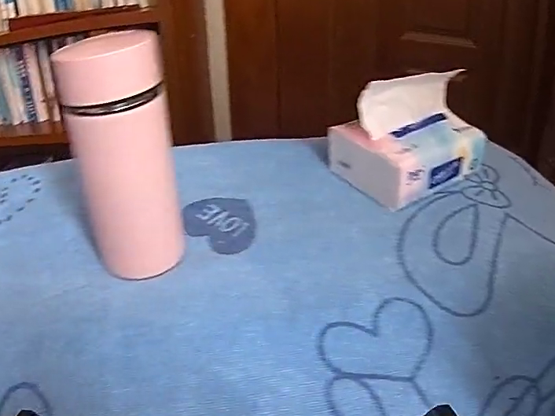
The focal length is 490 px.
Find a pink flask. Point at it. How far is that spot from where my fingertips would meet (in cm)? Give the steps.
Where the fingertips would meet: pixel (233, 403), depth ≈ 13.1 cm
Pink flask: pixel (110, 86), depth ≈ 25.0 cm
Forward = object depth − fingertip depth = 25.0 − 13.1 = 11.9 cm
Right of the fingertips ≈ -6.9 cm
Down from the fingertips ≈ -14.1 cm
Straight-line distance = √(forward² + right² + down²) = √(11.9² + (-6.9)² + (-14.1)²) = 19.7 cm
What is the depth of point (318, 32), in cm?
100.9
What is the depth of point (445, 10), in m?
0.907
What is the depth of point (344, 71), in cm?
105.1
